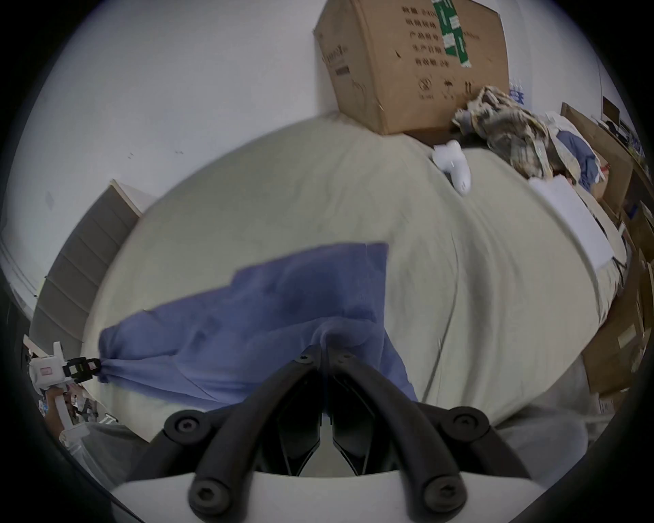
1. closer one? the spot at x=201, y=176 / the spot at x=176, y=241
Checking the spot at x=201, y=176 against the spot at x=176, y=241, the one with less depth is the spot at x=176, y=241.
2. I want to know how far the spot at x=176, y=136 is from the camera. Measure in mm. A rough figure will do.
Along the camera's viewing axis, the spot at x=176, y=136 is 719 millimeters out.
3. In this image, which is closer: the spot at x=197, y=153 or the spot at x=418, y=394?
Measured from the camera, the closer of the spot at x=197, y=153 and the spot at x=418, y=394 is the spot at x=418, y=394.
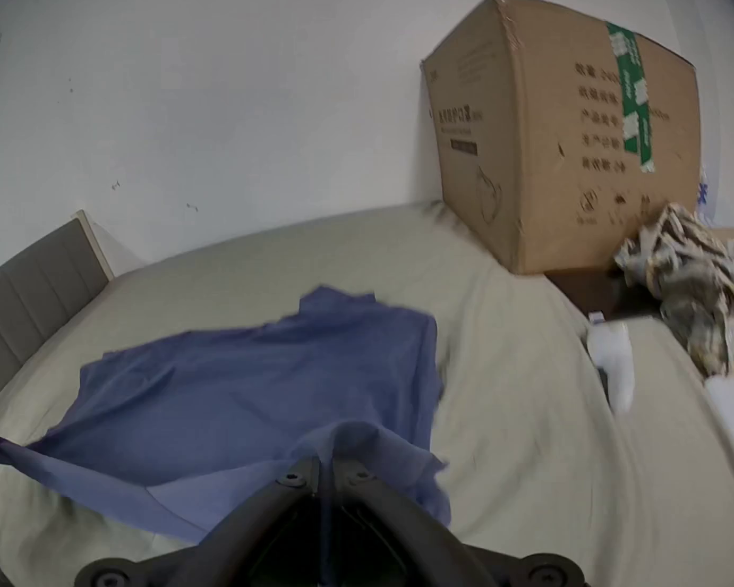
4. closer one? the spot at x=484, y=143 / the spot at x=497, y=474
Checking the spot at x=484, y=143 against the spot at x=497, y=474, the one with less depth is the spot at x=497, y=474.
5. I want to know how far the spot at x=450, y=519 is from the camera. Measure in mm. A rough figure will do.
Along the camera's viewing axis, the spot at x=450, y=519 is 199 millimeters out.
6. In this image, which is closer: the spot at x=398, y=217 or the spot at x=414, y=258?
Measured from the camera, the closer of the spot at x=398, y=217 and the spot at x=414, y=258 is the spot at x=414, y=258.
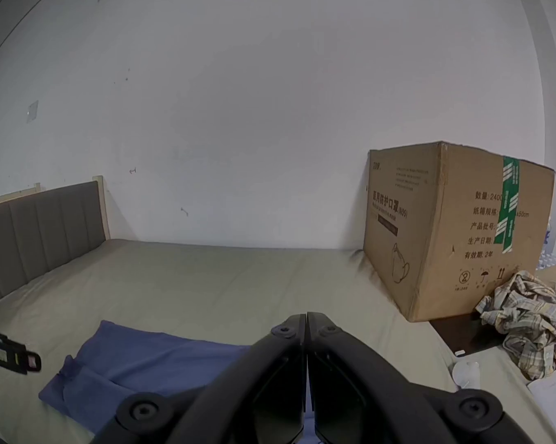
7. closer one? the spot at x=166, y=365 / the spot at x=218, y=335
Checking the spot at x=166, y=365 against the spot at x=218, y=335, the one with less depth is the spot at x=166, y=365.
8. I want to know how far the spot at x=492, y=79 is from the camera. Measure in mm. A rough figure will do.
Along the camera's viewing axis, the spot at x=492, y=79 is 768 millimeters out.
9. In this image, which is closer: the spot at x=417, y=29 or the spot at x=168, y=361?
Measured from the camera, the closer of the spot at x=417, y=29 and the spot at x=168, y=361 is the spot at x=168, y=361.
